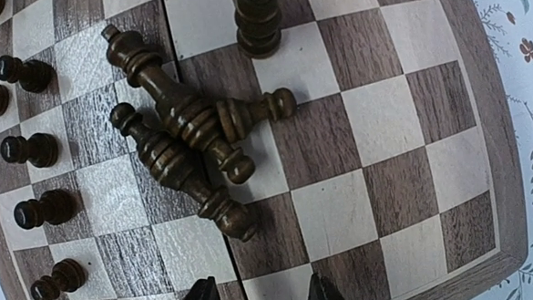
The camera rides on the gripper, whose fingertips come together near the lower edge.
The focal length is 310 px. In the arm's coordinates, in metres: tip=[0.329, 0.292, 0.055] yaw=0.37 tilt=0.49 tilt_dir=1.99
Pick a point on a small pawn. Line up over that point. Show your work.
Small pawn: at (38, 150)
Going straight down, the gripper lands at: (262, 266)
Gap right in the image ≈ -0.094 m
Gap up in the image ≈ 0.047 m
Image right, in the arm's axes = (cos(yaw), sin(yaw)) = (cos(0.37), sin(0.37)) = (0.932, 0.362)
Image up, in the arm's axes = (-sin(yaw), cos(yaw)) = (-0.362, 0.932)
Move = gap right × image right + gap up × image up = -0.094 × (0.932, 0.362) + 0.047 × (-0.362, 0.932) = (-0.105, 0.010) m
New position = tip + move = (0.329, 0.292) + (-0.105, 0.010) = (0.224, 0.302) m
Length of the move = √((-0.105)² + 0.010²) = 0.105 m
Lined up before the move (within 0.02 m)? 0.105 ≥ 0.02, so no
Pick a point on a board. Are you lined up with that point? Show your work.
Board: at (376, 189)
Going straight down, the gripper lands at: (262, 266)
Gap right in the image ≈ 0.046 m
Gap up in the image ≈ 0.030 m
Image right, in the arm's axes = (cos(yaw), sin(yaw)) = (cos(0.37), sin(0.37)) = (0.932, 0.362)
Image up, in the arm's axes = (-sin(yaw), cos(yaw)) = (-0.362, 0.932)
Move = gap right × image right + gap up × image up = 0.046 × (0.932, 0.362) + 0.030 × (-0.362, 0.932) = (0.032, 0.045) m
New position = tip + move = (0.329, 0.292) + (0.032, 0.045) = (0.361, 0.337) m
Length of the move = √(0.032² + 0.045²) = 0.055 m
Lined up (within 0.02 m)? 0.055 ≥ 0.02, so no
